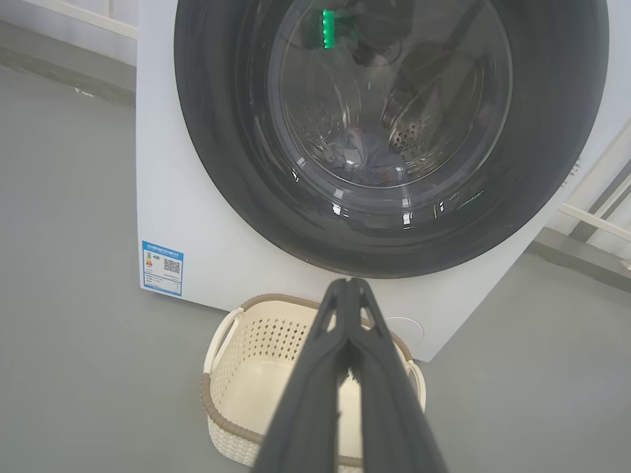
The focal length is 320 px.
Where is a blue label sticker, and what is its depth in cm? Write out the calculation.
Position in the image: (161, 258)
Endpoints: (143, 267), (182, 269)
Apparent size = sqrt((182 - 143)^2 + (269 - 267)^2) = 39 px
True size ≈ 6.9 cm
Depth = focal length * true size / apparent size = 320 * 6.9 / 39 = 56.6 cm
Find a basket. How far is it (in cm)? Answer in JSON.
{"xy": [263, 330], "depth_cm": 54.7}
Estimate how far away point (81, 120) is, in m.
0.95
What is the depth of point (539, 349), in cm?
92.2
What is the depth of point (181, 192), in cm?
45.8
